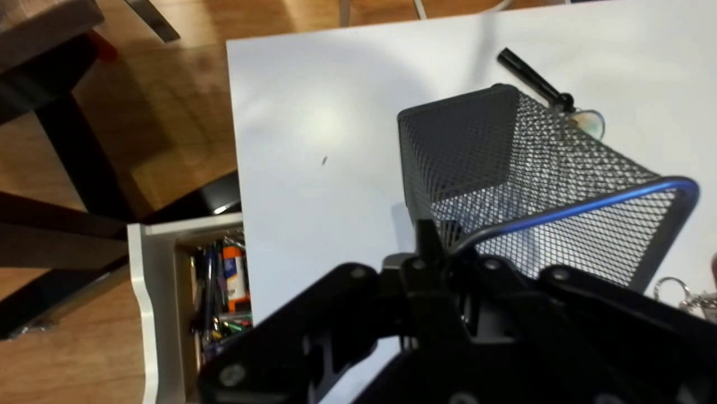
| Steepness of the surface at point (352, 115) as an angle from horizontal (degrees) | 0° |
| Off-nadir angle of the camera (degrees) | 11° |
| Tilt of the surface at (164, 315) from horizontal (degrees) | 61° |
